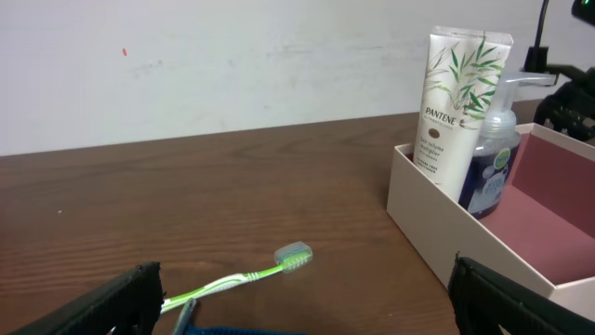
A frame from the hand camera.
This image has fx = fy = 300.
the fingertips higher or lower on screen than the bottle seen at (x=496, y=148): lower
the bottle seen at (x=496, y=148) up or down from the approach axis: down
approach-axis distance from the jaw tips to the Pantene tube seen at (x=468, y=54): 18.4 centimeters
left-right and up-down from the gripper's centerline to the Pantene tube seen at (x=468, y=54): 13.4 centimeters right, 4.9 centimeters up
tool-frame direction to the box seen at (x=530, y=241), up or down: down
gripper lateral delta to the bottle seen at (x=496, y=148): 19.8 centimeters right
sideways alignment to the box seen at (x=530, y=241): 25.2 centimeters right
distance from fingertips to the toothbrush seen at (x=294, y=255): 23.0 centimeters
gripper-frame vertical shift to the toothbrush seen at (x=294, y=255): 15.0 centimeters down
